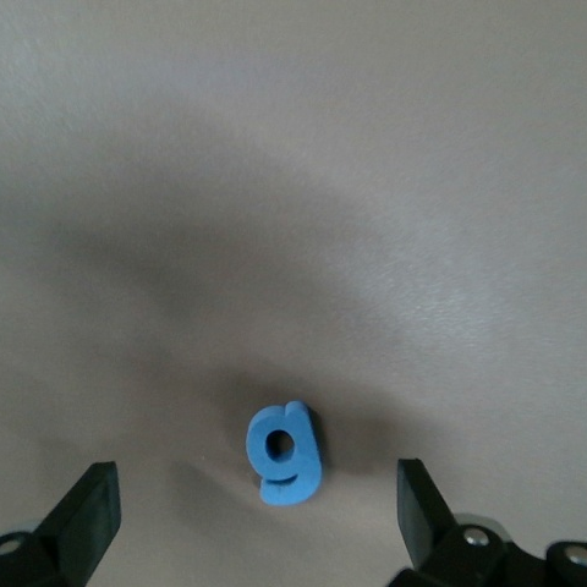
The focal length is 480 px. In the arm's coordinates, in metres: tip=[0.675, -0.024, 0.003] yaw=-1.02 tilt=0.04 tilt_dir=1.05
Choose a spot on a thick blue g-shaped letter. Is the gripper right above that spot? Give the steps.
Thick blue g-shaped letter: pixel (291, 471)
Going straight down, the gripper lands at: (259, 467)
Error right in the image: about 0.011 m
Error up in the image: about 0.000 m
Image right, in the arm's axes = (cos(yaw), sin(yaw)) = (cos(-1.02), sin(-1.02)) = (0.523, -0.852)
Image up, in the arm's axes = (-sin(yaw), cos(yaw)) = (0.852, 0.523)
Move = error right * image right + error up * image up = 0.011 * (0.523, -0.852) + 0.000 * (0.852, 0.523) = (0.006, -0.009) m
Target = tip + move = (0.675, -0.024) + (0.006, -0.009) = (0.681, -0.033) m
Length of the move = sqrt(0.006^2 + (-0.009)^2) = 0.011 m
Lined up (within 0.02 m)? 0.011 < 0.02, so yes
